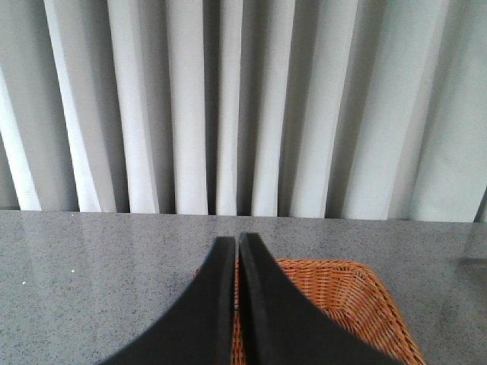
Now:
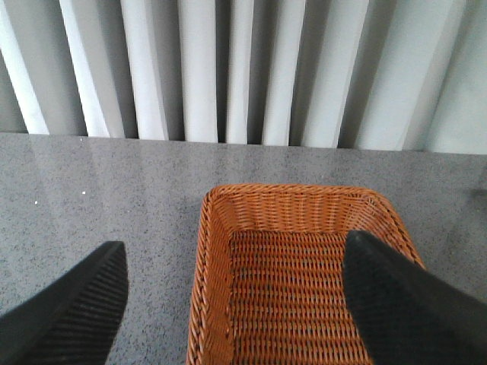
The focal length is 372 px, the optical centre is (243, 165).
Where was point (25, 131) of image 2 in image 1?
[17, 208]
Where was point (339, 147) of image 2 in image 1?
[327, 217]
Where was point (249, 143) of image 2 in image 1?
[238, 214]
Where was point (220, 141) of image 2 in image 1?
[210, 213]
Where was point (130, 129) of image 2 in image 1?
[122, 203]
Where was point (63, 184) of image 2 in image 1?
[52, 262]
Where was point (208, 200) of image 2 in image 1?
hidden
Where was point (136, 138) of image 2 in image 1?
[127, 211]
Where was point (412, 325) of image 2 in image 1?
on the gripper
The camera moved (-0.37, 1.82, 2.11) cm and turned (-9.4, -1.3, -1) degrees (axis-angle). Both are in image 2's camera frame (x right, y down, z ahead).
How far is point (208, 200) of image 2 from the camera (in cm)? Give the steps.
Same point in image 1: hidden, so can't triangulate
Depth by eye ≈ 48.1 cm
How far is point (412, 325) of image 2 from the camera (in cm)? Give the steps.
Same point in image 1: it moves with the camera, so can't triangulate
Depth by eye ≈ 7.5 cm
